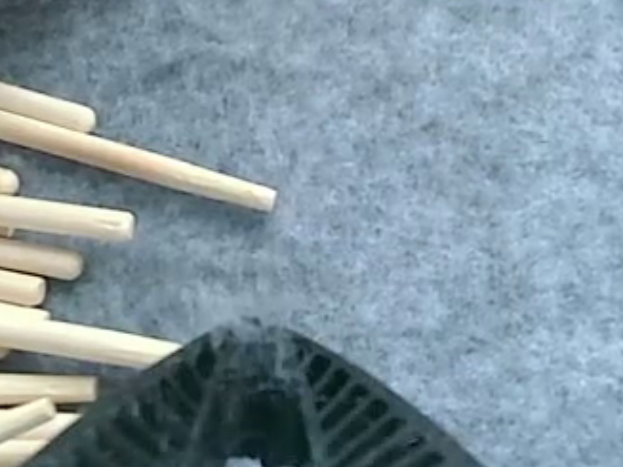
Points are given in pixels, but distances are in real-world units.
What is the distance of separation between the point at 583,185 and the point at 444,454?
0.290ft

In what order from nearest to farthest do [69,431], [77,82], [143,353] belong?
[69,431]
[143,353]
[77,82]

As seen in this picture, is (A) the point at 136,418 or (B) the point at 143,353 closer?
(A) the point at 136,418

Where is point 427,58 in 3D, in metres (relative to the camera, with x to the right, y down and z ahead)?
(0.024, -0.037, 0.178)

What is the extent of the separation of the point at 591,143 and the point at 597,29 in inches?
1.05

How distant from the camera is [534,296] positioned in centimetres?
16.4

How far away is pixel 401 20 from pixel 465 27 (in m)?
0.014

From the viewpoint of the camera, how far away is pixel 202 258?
6.48 inches

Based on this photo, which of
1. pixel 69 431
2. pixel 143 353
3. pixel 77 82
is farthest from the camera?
pixel 77 82

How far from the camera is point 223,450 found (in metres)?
0.109

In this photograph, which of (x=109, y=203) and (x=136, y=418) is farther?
(x=109, y=203)

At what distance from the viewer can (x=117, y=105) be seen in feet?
0.567

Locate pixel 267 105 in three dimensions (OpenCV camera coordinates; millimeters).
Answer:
(-9, -26, 174)

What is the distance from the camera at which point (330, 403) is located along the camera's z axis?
0.109 m

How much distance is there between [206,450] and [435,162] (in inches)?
3.44

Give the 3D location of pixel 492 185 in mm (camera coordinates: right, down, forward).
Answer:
(36, -9, 170)

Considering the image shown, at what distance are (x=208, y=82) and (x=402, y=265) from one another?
5.5cm

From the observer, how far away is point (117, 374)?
15.7cm

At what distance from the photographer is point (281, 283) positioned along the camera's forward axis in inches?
6.44

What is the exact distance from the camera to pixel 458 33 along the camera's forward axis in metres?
0.180

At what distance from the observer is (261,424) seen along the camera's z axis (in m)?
0.114

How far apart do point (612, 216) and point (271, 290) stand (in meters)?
0.068

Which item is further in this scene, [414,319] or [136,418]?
[414,319]
